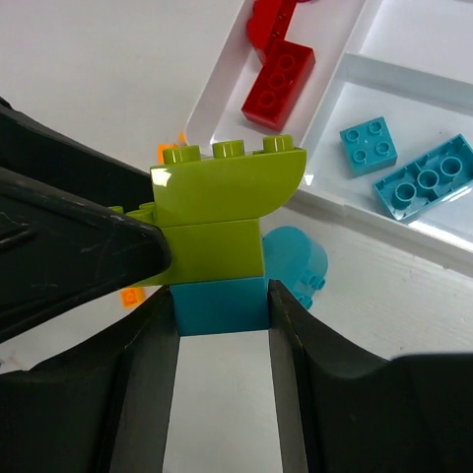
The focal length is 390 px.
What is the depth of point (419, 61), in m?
0.29
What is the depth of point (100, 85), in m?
0.38
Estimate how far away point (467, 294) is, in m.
0.26
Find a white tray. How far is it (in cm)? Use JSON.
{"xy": [447, 68], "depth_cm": 27.9}
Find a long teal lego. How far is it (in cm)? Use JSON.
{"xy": [227, 305], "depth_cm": 12.8}
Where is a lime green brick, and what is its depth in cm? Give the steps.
Location: (224, 250)
Edge pixels: (195, 225), (200, 281)
Size in the image = sqrt((200 - 195)**2 + (281 - 225)**2) = 56 px
Physical size ~ 1.8 cm
Distance from the camera = focal length * physical size / size in the image = 390 * 1.8 / 56 = 12.5 cm
